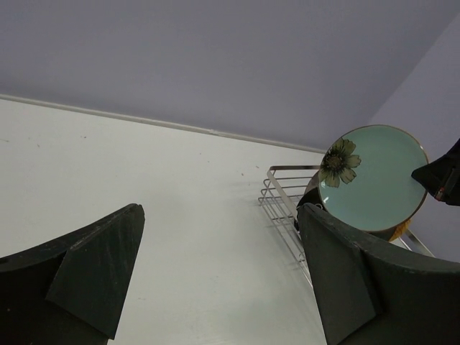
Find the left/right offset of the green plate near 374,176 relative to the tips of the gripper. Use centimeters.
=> Roughly 25.9 cm to the right.
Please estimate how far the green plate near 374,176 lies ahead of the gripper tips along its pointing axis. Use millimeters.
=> Approx. 231 mm.
